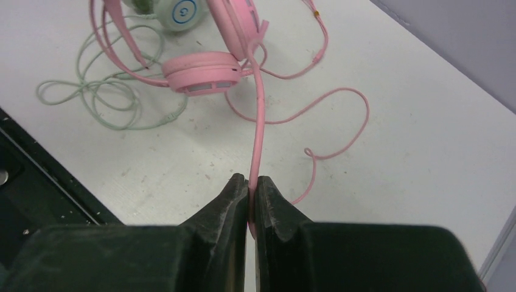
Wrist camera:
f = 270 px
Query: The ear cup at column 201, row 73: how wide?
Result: 0.051 metres
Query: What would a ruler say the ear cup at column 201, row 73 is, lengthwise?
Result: 0.097 metres
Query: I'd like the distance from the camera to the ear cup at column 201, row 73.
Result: 0.327 metres
